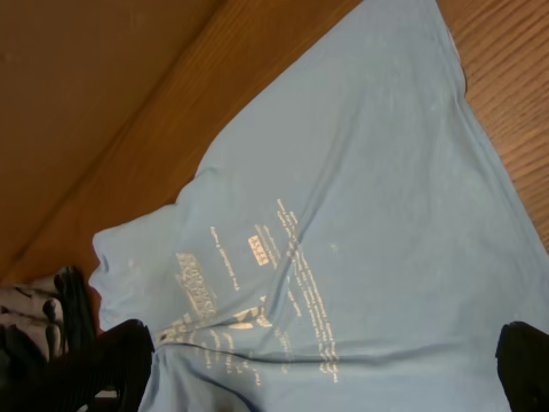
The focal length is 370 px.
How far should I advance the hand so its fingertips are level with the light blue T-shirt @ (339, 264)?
About 0.296m, forward only.
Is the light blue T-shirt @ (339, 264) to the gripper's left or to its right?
Right!
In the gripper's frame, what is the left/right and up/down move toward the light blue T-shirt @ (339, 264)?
The gripper should go 0.016m to the right and 0.174m down.
